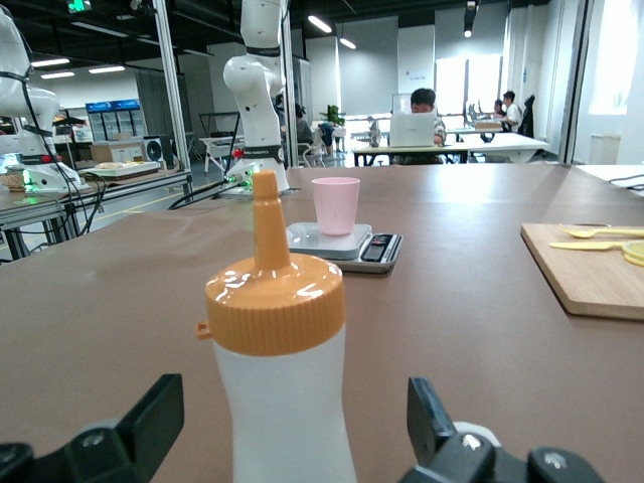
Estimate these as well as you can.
does the tool need to go right to center on the pink cup
Yes.
Report the horizontal and vertical correction that brings the gripper in line with the bottle.
0.6 cm left and 3.7 cm up, roughly.
how far till the fingertips are even with the pink cup
About 43.3 cm, forward only.
